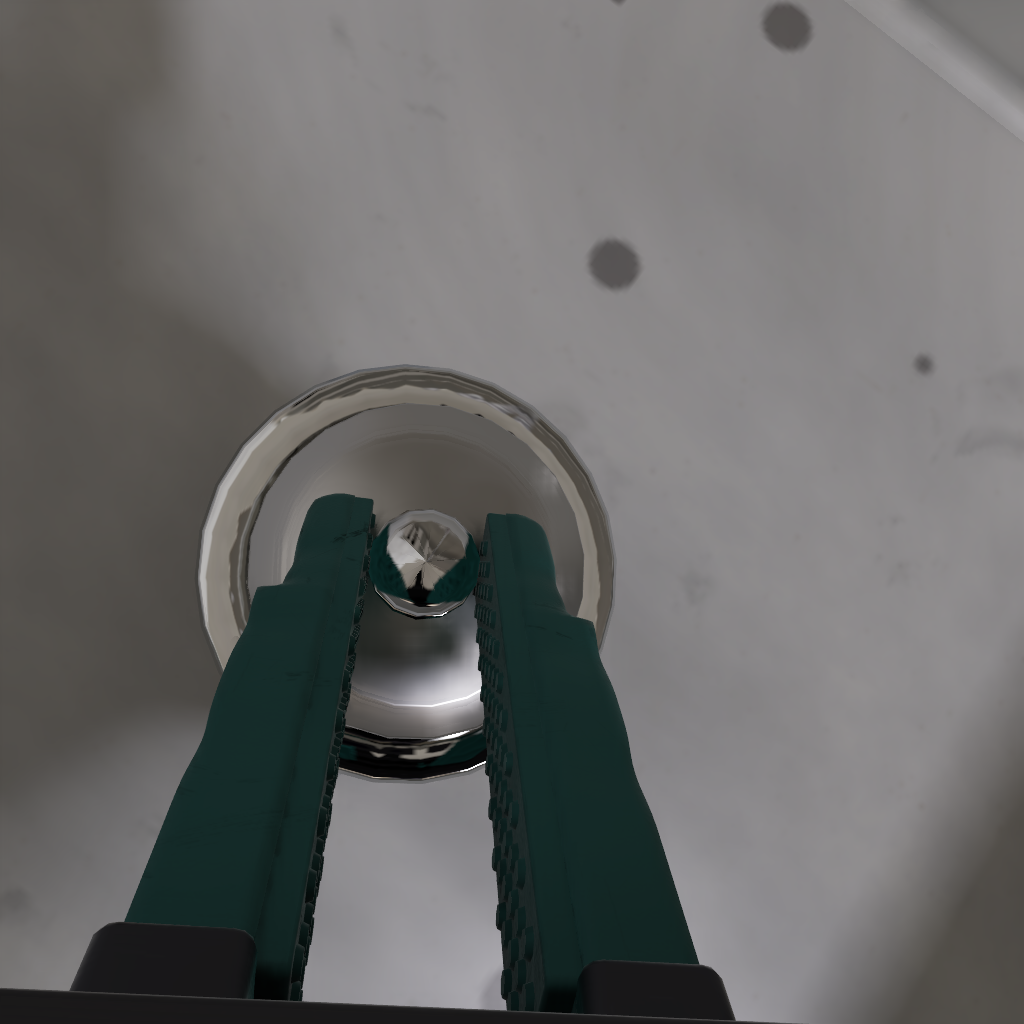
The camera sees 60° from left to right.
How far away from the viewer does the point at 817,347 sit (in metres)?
0.215

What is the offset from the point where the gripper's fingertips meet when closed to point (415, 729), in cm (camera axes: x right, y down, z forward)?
(-0.3, 3.6, 0.7)

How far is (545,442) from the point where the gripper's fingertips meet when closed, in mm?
47

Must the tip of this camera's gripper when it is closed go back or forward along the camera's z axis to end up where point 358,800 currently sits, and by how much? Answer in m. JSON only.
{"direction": "forward", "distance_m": 0.021}

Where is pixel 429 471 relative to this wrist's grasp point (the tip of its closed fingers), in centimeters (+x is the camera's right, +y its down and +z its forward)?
(0.0, -1.4, 1.1)

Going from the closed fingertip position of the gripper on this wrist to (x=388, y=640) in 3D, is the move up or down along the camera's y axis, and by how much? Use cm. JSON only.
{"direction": "down", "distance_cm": 1.9}

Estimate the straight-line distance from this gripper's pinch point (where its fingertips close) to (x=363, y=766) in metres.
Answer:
0.054

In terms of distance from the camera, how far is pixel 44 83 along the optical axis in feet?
0.641

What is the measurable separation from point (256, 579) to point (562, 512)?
0.062 m

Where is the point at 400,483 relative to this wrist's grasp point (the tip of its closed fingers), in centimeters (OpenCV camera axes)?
(-0.6, -1.2, 0.9)

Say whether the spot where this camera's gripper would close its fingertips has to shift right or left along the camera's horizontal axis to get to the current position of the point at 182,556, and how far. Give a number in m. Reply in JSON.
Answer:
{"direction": "left", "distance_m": 0.054}

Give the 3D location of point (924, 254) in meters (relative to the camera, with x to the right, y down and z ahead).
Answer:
(0.103, -0.064, 0.222)

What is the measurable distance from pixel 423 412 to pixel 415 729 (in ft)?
0.208

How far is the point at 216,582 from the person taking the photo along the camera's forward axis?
7.37 inches

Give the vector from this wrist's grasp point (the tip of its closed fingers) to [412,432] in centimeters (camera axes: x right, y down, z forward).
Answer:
(-0.4, -2.2, 1.2)

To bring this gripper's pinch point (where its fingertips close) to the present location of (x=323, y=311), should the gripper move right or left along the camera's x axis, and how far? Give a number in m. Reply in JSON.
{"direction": "left", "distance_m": 0.026}

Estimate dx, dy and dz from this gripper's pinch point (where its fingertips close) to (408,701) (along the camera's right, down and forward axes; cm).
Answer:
(-0.4, 3.1, 0.6)

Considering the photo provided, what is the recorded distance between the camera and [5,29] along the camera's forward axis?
19.5 cm

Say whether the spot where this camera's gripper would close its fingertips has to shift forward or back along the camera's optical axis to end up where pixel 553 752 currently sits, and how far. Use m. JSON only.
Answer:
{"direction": "back", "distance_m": 0.066}

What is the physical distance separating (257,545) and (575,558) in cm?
6.4
